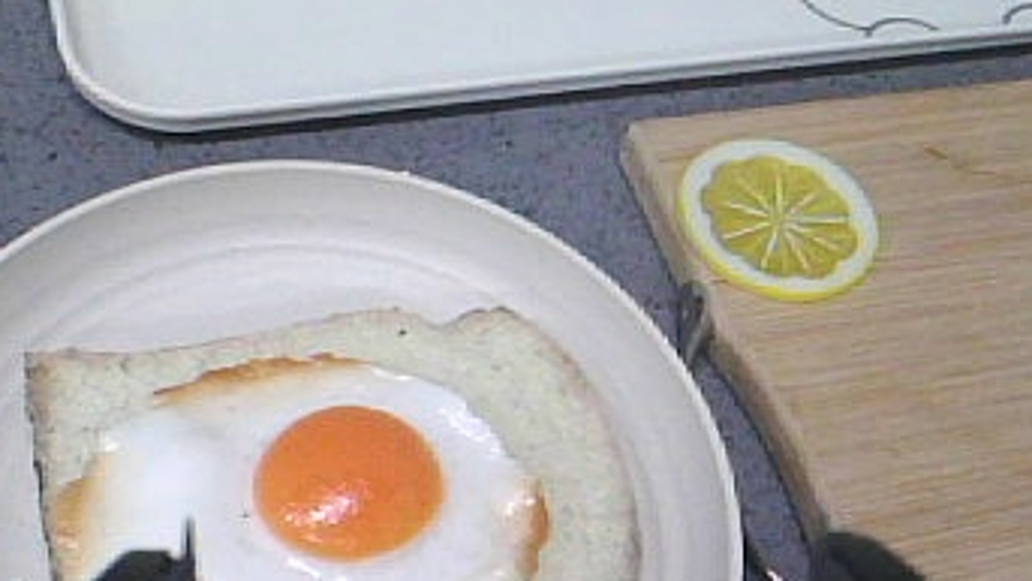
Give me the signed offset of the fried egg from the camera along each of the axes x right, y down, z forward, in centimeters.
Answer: (-3.0, 4.9, 32.8)
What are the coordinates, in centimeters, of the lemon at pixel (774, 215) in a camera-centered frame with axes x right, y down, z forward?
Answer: (8.1, -2.2, 42.2)
